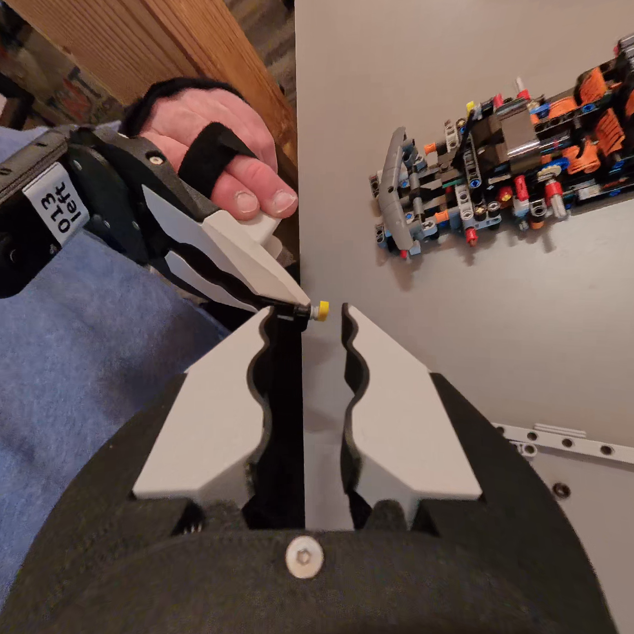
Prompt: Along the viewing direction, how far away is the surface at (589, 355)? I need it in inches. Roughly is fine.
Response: ~8 inches.

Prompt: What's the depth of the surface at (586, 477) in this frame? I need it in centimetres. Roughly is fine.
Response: ~17 centimetres.

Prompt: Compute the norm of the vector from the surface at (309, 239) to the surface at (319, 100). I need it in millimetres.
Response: ~185 millimetres.

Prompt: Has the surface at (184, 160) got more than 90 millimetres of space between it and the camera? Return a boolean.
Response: True

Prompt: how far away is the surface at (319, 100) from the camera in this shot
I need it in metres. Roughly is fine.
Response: ~0.39 metres.

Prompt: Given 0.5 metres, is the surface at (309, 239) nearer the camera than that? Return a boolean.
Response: True

